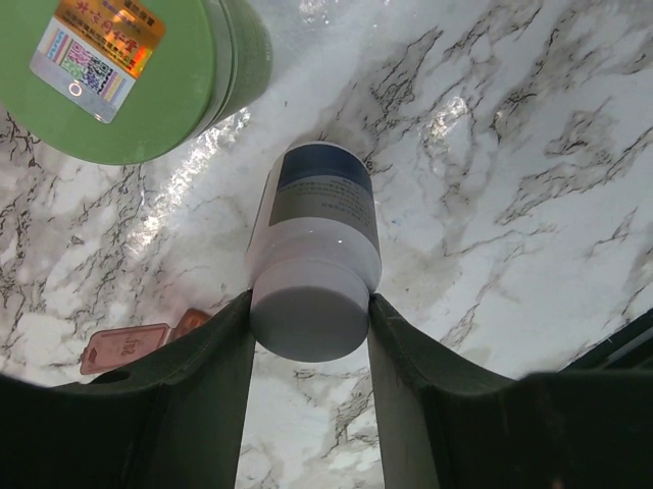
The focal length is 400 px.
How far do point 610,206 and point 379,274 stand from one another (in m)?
0.152

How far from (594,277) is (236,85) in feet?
0.735

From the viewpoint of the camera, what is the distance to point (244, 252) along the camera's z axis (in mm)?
217

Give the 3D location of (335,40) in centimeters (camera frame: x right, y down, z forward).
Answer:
(0.3, -9.2, 17.4)

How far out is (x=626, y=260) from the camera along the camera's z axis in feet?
0.736

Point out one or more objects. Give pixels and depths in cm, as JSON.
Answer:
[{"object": "blue label", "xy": [322, 191], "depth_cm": 14.6}, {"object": "green-capped bottle", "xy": [122, 71], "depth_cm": 8.1}]

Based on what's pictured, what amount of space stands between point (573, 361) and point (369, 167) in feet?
0.614

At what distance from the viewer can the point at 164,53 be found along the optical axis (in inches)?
3.13

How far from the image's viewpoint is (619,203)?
0.687ft

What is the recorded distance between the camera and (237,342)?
0.115m

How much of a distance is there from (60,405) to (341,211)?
0.107m

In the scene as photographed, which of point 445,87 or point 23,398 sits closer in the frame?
point 23,398

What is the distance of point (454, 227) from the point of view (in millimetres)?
213

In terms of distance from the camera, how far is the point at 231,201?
8.05 inches

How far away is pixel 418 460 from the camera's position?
6.6 centimetres

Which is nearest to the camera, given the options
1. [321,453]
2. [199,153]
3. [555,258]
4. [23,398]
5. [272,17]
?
[23,398]

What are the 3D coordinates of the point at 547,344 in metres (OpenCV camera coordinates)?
(0.137, 0.060, 0.249)

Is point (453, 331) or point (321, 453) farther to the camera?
point (321, 453)
